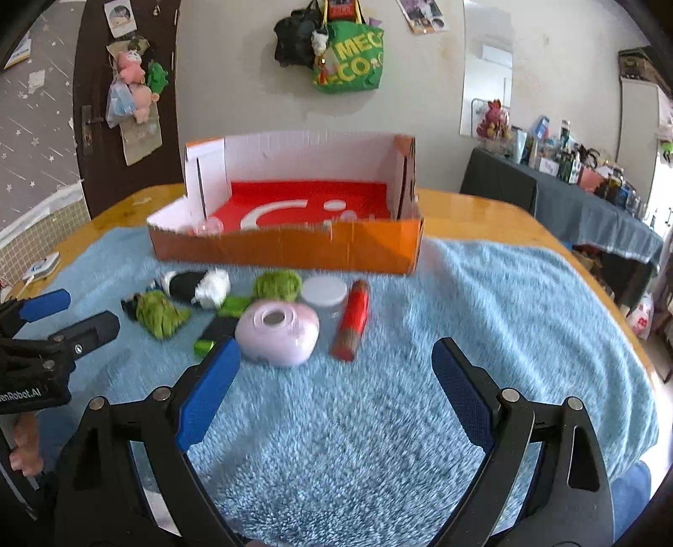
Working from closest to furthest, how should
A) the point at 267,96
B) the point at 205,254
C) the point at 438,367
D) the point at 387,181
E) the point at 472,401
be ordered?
the point at 472,401 < the point at 438,367 < the point at 205,254 < the point at 387,181 < the point at 267,96

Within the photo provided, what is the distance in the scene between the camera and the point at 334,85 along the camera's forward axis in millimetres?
1015

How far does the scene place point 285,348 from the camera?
139 mm

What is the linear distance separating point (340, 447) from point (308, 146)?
374 millimetres

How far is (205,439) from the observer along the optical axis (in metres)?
0.102

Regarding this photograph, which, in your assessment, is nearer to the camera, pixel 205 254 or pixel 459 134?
pixel 205 254

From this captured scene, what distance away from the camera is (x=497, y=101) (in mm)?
951

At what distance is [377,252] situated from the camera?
21.0 cm

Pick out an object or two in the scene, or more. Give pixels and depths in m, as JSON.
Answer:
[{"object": "orange box", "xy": [290, 248], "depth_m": 0.210}, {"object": "pink case", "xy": [277, 332], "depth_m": 0.143}]

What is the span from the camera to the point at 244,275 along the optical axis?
22.6 centimetres

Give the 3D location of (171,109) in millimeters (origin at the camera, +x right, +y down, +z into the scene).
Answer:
(-1058, -1036, 1207)

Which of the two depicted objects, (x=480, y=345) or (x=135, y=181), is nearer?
(x=480, y=345)

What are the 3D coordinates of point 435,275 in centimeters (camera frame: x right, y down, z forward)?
(9.2, 0.6, 22.5)

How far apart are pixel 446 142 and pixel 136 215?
4.503 feet

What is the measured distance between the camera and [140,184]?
1.143m

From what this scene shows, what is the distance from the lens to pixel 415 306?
19.1 cm

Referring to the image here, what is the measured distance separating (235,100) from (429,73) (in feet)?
3.561

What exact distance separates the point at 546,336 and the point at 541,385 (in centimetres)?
5.6
